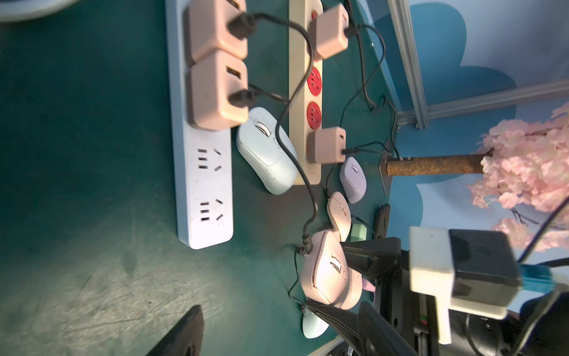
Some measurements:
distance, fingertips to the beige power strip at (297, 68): 27.5 cm.
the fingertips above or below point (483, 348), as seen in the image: Above.
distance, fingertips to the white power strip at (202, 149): 12.9 cm.
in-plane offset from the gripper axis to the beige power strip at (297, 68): Right 2.3 cm; up 10.8 cm.
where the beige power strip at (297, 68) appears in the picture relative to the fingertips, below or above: Above.
